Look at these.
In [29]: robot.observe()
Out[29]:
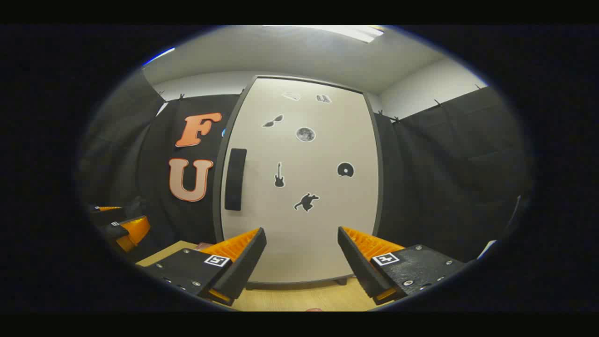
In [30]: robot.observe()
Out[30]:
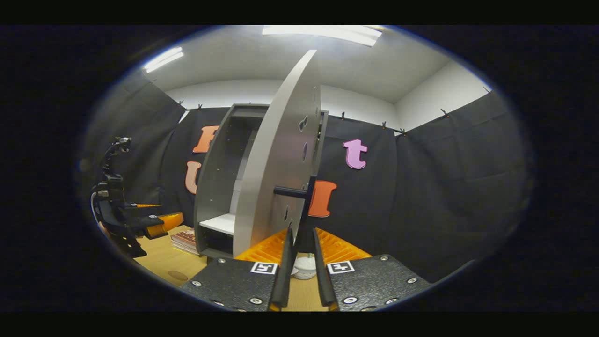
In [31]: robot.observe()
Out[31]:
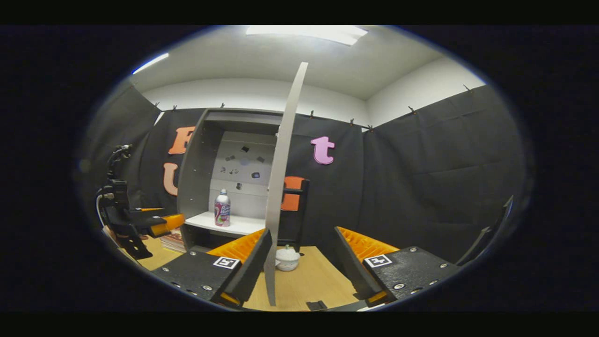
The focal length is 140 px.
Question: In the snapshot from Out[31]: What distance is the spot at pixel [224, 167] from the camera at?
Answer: 79.0 centimeters

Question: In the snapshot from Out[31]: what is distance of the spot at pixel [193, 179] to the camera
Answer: 51.5 centimeters

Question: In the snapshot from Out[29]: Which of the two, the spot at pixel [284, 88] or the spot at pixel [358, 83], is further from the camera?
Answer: the spot at pixel [358, 83]

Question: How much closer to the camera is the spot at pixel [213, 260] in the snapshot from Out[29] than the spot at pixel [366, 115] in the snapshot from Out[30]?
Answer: 137.7 centimeters

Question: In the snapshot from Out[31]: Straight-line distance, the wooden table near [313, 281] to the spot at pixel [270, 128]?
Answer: 87.4 centimeters

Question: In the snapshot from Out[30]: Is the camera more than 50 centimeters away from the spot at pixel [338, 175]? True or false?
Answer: true

